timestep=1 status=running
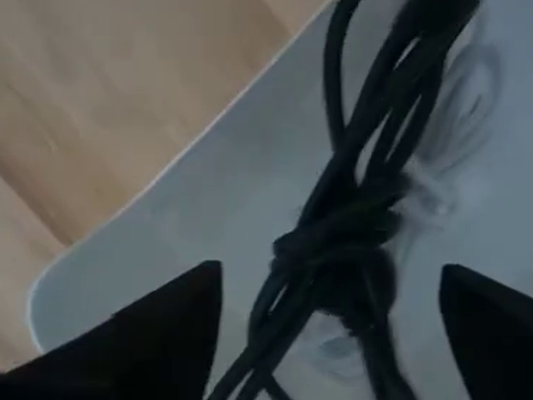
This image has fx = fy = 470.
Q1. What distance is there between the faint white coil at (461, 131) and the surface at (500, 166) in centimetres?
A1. about 2.1 centimetres

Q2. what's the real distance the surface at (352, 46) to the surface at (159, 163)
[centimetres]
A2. about 9.2 centimetres

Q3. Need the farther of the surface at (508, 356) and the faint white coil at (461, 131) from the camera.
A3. the faint white coil at (461, 131)

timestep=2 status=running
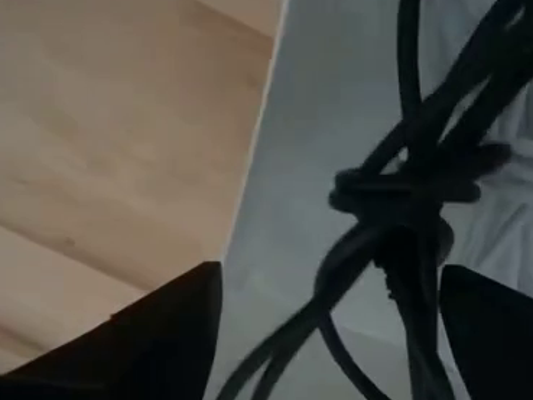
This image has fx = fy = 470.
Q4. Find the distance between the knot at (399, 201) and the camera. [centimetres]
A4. about 11.6 centimetres

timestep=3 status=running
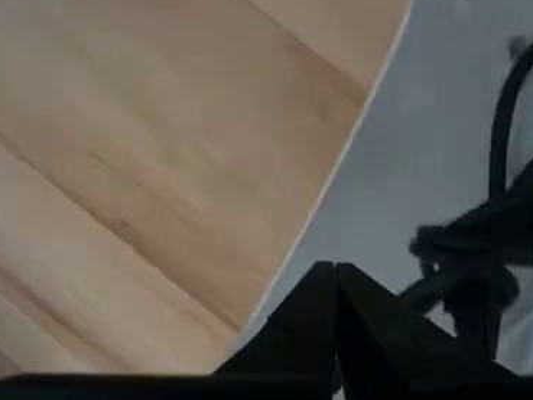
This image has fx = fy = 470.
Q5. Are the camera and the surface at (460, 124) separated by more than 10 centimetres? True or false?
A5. true

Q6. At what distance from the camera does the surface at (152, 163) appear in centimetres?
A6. about 23.7 centimetres

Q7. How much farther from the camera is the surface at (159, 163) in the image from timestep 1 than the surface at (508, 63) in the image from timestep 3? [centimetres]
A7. 3.1 centimetres

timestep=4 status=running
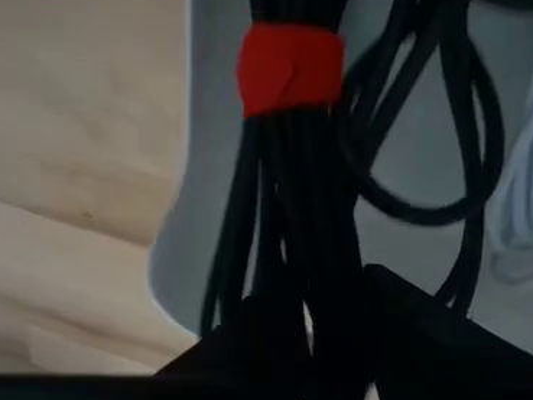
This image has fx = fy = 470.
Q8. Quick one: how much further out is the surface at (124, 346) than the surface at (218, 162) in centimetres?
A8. about 8.2 centimetres

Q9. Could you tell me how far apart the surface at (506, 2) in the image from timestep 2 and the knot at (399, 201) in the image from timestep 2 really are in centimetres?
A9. about 7.6 centimetres

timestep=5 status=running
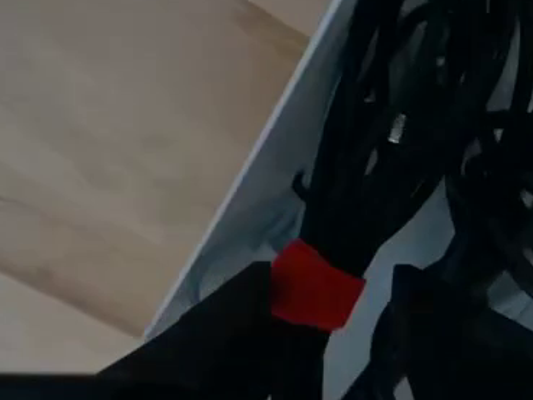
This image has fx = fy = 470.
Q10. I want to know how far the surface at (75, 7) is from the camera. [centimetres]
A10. about 15.8 centimetres

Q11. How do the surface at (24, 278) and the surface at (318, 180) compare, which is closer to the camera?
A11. the surface at (318, 180)

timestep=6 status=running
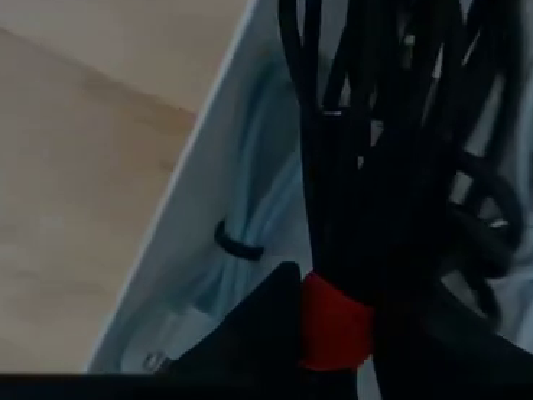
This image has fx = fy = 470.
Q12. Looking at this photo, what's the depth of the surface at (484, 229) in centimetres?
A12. about 14.2 centimetres

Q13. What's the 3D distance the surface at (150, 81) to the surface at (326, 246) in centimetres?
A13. about 8.0 centimetres

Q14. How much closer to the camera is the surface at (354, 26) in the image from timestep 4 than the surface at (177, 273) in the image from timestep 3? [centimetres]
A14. 9.0 centimetres

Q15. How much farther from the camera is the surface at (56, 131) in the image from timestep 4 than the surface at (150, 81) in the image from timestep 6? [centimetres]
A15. 8.1 centimetres

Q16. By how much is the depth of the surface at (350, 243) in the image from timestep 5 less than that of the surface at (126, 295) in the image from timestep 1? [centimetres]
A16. 11.6 centimetres

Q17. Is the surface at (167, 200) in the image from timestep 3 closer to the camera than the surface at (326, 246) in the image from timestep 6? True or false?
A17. false

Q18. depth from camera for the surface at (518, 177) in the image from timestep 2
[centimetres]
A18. about 16.3 centimetres

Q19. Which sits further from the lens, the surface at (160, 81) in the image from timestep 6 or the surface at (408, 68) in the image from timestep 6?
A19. the surface at (160, 81) in the image from timestep 6

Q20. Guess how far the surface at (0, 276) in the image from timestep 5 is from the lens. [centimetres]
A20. about 19.8 centimetres

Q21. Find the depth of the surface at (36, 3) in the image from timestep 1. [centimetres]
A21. about 19.3 centimetres

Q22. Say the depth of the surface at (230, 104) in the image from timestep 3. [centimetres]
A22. about 21.5 centimetres

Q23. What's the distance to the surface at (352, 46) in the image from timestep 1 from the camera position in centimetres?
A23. about 17.4 centimetres

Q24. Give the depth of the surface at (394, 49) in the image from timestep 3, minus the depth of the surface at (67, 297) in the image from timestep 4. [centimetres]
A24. -9.6 centimetres

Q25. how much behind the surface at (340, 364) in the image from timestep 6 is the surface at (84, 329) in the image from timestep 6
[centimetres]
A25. about 6.8 centimetres

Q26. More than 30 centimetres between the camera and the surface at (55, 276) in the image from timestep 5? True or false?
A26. false

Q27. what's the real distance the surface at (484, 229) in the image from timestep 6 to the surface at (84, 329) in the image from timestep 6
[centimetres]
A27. about 13.6 centimetres

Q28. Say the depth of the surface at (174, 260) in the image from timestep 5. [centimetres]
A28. about 18.6 centimetres

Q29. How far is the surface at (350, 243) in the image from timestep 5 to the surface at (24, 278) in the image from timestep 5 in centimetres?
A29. about 14.9 centimetres

